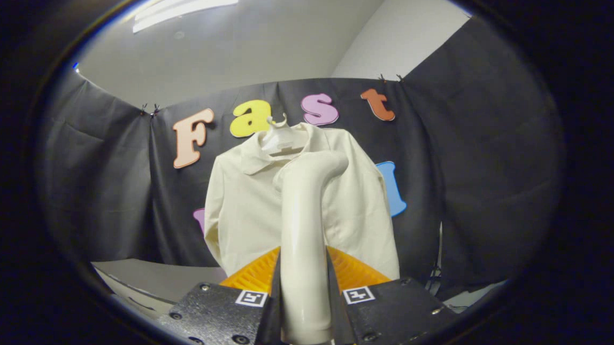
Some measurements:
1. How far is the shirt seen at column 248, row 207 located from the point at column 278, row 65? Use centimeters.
252.2 cm
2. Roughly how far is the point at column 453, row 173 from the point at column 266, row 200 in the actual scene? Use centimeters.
94.3 cm
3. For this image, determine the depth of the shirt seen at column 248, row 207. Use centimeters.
36.4 cm
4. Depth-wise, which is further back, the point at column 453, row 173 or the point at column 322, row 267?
the point at column 453, row 173
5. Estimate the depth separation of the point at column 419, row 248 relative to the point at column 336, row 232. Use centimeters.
29.8 cm
